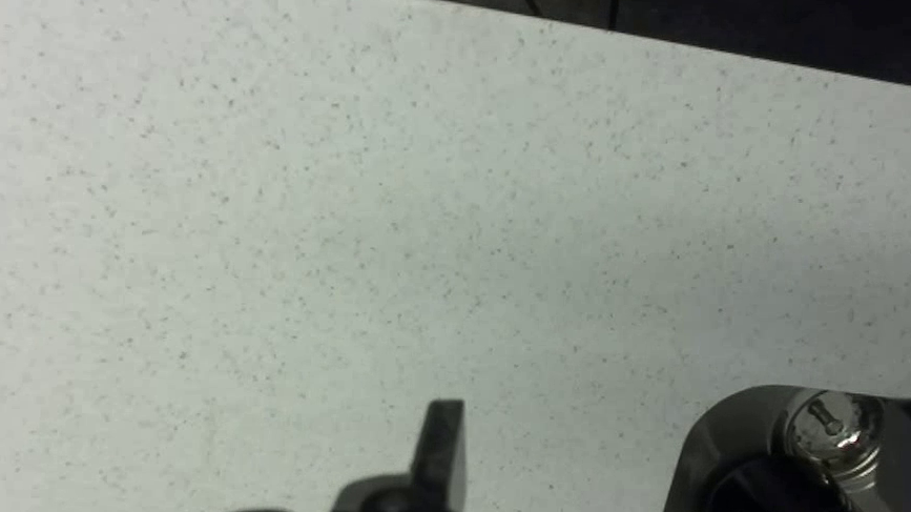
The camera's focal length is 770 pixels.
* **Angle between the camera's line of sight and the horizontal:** 72°
